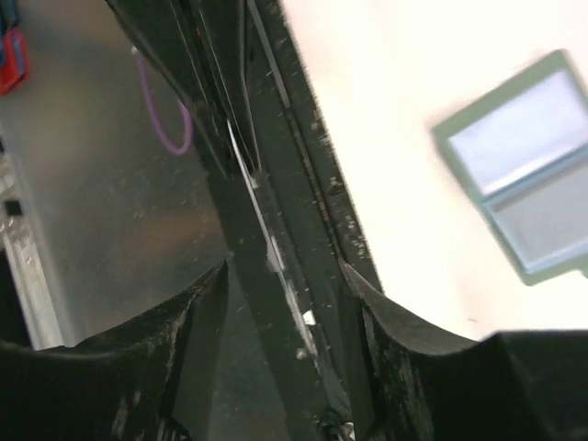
the grey-green folding card holder at [513, 147] sideways correction: right: 18.5cm
